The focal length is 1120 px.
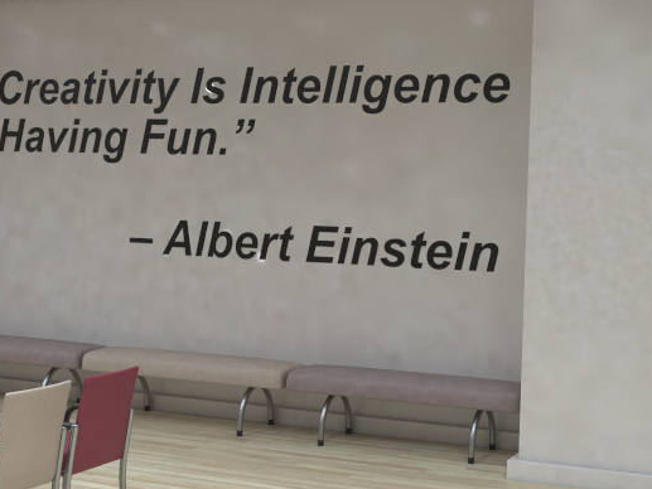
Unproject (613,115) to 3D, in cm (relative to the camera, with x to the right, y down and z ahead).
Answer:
(183, -83, 700)

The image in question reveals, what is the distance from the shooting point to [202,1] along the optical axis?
9.31 m

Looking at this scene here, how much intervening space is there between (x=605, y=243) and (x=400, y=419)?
2.41m

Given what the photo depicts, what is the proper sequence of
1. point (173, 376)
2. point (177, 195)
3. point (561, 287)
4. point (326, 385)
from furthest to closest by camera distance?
point (177, 195) > point (173, 376) > point (326, 385) > point (561, 287)

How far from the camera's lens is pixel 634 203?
695 centimetres

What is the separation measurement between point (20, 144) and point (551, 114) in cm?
512

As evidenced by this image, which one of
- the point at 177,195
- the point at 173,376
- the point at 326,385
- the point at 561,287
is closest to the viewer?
the point at 561,287

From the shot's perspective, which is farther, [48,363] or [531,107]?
[48,363]

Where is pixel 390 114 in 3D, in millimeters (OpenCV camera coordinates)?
(497, -1005, 8599)

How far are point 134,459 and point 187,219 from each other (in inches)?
92.2

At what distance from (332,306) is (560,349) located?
224cm

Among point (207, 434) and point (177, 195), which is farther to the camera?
point (177, 195)

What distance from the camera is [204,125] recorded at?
30.6ft

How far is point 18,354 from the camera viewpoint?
31.2 ft

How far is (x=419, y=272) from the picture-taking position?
8.53 meters

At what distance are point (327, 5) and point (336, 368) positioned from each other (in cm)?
284

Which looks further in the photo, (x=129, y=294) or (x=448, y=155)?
(x=129, y=294)

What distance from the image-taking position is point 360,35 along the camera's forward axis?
28.5 ft

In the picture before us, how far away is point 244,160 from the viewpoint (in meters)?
9.18

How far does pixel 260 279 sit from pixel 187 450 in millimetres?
1653

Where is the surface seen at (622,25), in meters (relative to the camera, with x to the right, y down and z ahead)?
(1.88, -1.39, 6.96)

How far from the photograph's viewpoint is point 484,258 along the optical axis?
27.2 feet

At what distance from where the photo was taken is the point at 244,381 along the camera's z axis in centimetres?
856
